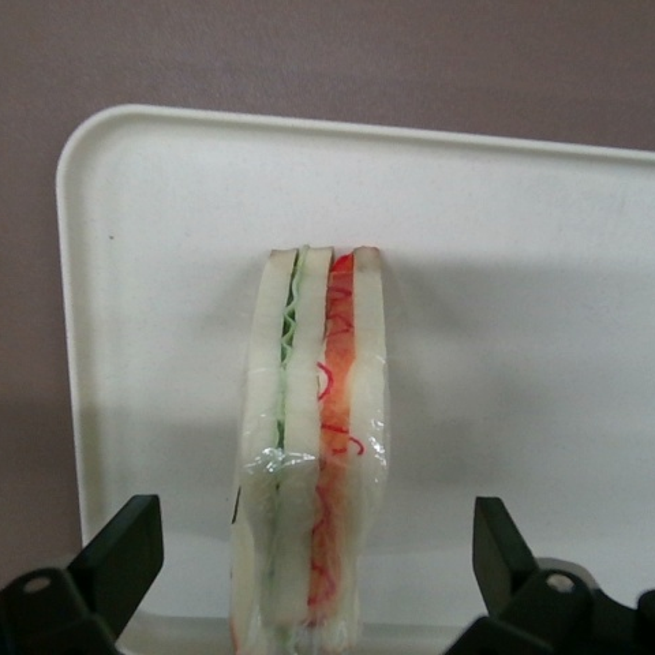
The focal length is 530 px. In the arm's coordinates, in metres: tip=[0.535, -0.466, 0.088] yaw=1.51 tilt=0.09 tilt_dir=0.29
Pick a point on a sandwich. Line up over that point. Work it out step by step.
Sandwich: pixel (314, 450)
Where the gripper would land: (321, 504)
Error right in the image ≈ 0.000 m
Error up in the image ≈ 0.024 m
Image right, in the arm's axes = (cos(yaw), sin(yaw)) = (cos(1.51), sin(1.51)) = (0.061, 0.998)
Image up, in the arm's axes = (-sin(yaw), cos(yaw)) = (-0.998, 0.061)
Move = error right × image right + error up × image up = 0.000 × (0.061, 0.998) + 0.024 × (-0.998, 0.061) = (-0.024, 0.001) m
New position = tip + move = (0.535, -0.466) + (-0.024, 0.001) = (0.511, -0.465) m
Distance to move = √((-0.024)² + 0.001²) = 0.024 m
Already lined up (within 0.02 m)? 0.024 ≥ 0.02, so no
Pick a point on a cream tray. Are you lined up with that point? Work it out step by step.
Cream tray: pixel (576, 343)
Where the gripper would land: (321, 504)
Error right in the image ≈ 0.115 m
Error up in the image ≈ 0.027 m
Image right, in the arm's axes = (cos(yaw), sin(yaw)) = (cos(1.51), sin(1.51)) = (0.061, 0.998)
Image up, in the arm's axes = (-sin(yaw), cos(yaw)) = (-0.998, 0.061)
Move = error right × image right + error up × image up = 0.115 × (0.061, 0.998) + 0.027 × (-0.998, 0.061) = (-0.020, 0.116) m
New position = tip + move = (0.535, -0.466) + (-0.020, 0.116) = (0.515, -0.350) m
Distance to move = √((-0.020)² + 0.116²) = 0.118 m
Lined up (within 0.02 m)? 0.118 ≥ 0.02, so no
